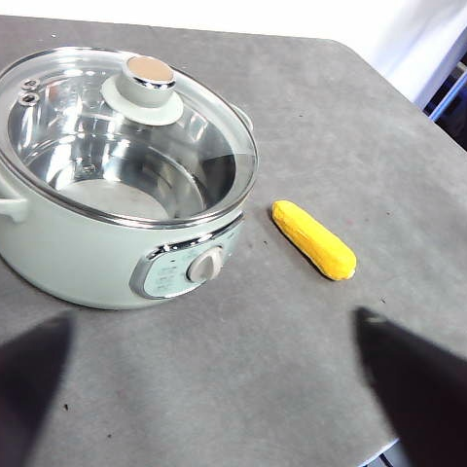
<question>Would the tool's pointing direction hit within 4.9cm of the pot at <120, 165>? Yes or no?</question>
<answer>no</answer>
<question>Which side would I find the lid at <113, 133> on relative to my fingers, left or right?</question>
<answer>left</answer>
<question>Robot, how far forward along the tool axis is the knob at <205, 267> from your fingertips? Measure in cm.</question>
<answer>23.4</answer>
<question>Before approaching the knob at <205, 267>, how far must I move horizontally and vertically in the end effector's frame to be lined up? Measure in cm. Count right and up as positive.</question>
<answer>(-0.8, -8.9)</answer>
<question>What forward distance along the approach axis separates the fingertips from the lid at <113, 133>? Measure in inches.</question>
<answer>14.7</answer>
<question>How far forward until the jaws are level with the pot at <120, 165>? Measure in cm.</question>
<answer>39.5</answer>
